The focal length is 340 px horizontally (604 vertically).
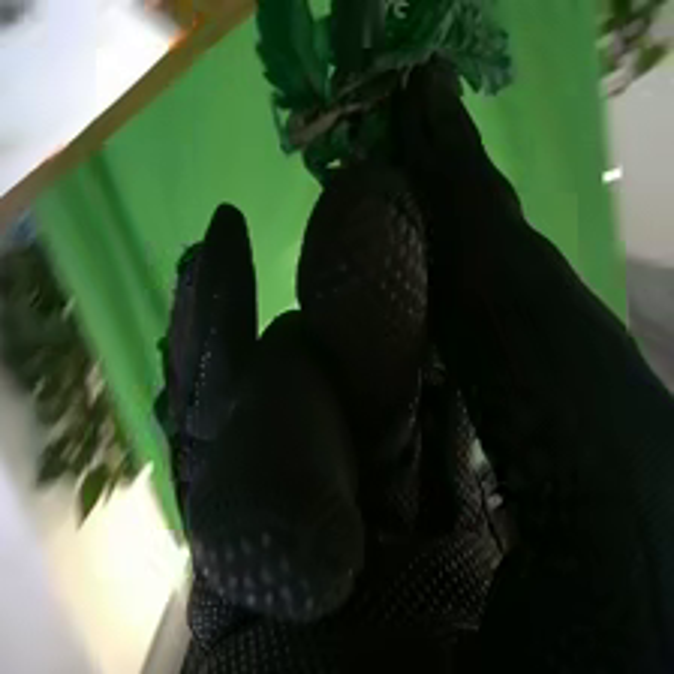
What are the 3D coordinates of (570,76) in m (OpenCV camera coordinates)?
(0.710, -0.449, 1.040)

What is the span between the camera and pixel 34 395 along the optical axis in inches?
97.87

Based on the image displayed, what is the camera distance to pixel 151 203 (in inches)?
48.75

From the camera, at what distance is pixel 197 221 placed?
1246mm

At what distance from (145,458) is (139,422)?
9.1 centimetres

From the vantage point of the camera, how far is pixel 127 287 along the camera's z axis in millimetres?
1287

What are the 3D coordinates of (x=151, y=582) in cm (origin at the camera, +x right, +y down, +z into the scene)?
(-178.0, 131.5, 318.4)

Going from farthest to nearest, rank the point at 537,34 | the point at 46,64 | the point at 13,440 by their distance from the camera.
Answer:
1. the point at 13,440
2. the point at 537,34
3. the point at 46,64

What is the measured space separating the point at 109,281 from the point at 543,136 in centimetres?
154.1

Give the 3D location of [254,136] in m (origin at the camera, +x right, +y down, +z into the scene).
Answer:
(-0.301, -0.389, 1.186)

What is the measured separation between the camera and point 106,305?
1.274 m

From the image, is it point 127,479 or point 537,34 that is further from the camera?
point 127,479

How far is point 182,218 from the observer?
124.5 centimetres

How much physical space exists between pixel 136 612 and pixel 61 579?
0.681 meters

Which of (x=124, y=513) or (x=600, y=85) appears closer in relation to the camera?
(x=600, y=85)

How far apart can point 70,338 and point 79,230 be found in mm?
1698

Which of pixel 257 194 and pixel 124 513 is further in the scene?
pixel 124 513

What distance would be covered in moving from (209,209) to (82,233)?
1.493 ft

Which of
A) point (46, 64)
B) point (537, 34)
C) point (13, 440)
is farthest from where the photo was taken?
point (13, 440)

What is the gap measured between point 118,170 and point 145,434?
58.2 centimetres

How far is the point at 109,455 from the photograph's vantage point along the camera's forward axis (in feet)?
9.046

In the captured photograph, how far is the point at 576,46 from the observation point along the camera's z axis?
1026mm

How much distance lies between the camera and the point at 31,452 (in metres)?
2.427
